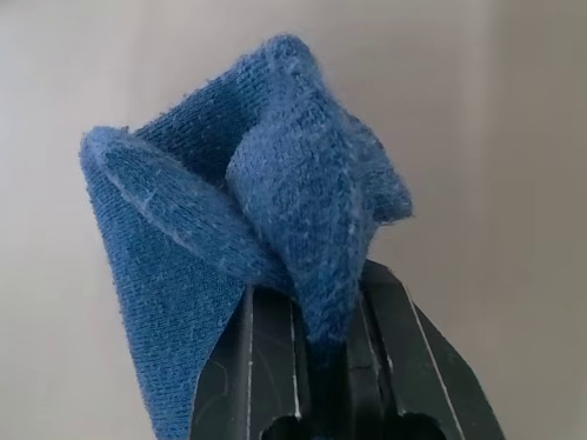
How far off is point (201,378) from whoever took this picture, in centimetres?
I'd say 6.1 cm.

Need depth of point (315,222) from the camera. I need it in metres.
I'd estimate 0.068 m.

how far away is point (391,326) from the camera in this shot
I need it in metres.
About 0.066 m.

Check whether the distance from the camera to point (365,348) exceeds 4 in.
No

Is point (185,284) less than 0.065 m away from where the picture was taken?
No

